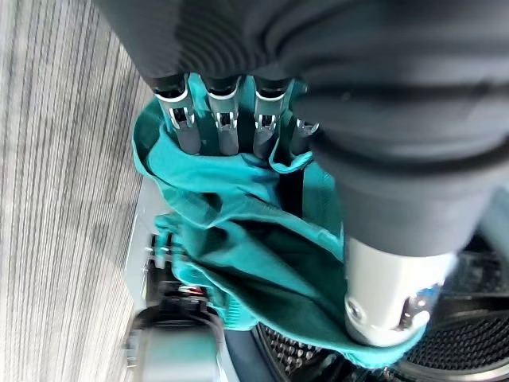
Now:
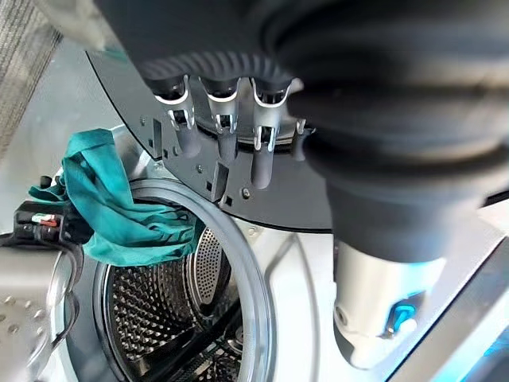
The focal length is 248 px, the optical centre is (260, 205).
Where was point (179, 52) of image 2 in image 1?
on the gripper
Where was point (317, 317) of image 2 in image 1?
out of view
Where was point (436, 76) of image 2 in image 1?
on the gripper
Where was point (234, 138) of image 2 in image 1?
moved
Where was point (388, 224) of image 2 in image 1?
on the gripper
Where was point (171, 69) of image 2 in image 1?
on the gripper
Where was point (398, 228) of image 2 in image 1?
on the gripper
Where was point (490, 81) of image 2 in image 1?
on the gripper
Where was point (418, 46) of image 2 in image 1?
on the gripper
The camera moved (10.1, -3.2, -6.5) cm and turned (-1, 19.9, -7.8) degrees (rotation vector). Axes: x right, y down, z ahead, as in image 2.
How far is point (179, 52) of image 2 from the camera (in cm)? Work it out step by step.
Same point in image 1: it moves with the camera, so can't triangulate
Depth ≈ 6.9 cm
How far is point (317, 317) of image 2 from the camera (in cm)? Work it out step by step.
Same point in image 1: out of view, so can't triangulate
Depth ≈ 23.7 cm
